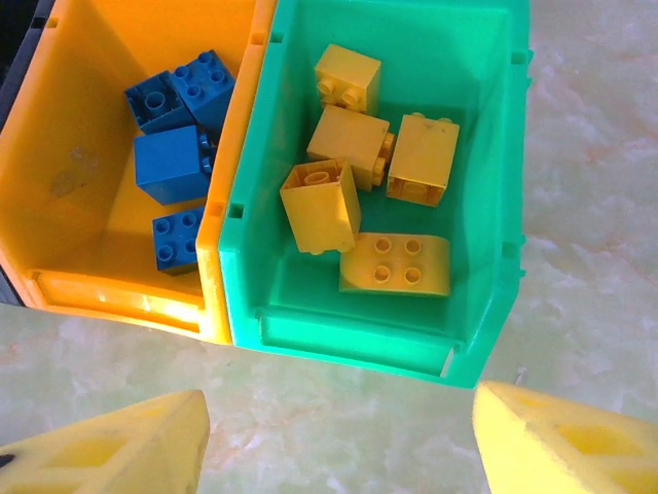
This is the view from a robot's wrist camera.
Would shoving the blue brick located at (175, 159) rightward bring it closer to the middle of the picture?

Yes

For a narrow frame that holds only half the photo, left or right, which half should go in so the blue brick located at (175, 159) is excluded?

Right

